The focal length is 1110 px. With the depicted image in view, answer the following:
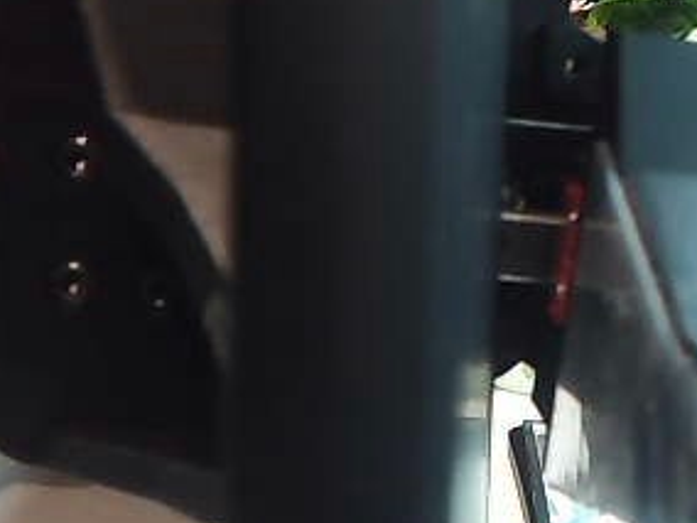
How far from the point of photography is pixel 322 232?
63mm

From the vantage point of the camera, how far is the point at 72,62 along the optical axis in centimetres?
13.0

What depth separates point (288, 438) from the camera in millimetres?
64

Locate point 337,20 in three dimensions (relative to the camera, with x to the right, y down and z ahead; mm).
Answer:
(-1, -13, 63)

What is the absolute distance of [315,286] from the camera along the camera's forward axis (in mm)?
64

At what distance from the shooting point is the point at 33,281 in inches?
5.52

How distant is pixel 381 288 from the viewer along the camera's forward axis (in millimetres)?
63

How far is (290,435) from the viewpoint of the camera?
6.4cm

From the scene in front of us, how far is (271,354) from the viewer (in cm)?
6.5

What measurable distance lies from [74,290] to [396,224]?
0.08 metres

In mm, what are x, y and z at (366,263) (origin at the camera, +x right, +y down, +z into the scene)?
(1, 0, 63)

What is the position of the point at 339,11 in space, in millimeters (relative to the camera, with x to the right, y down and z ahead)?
(0, -14, 63)

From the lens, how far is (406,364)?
2.50 inches
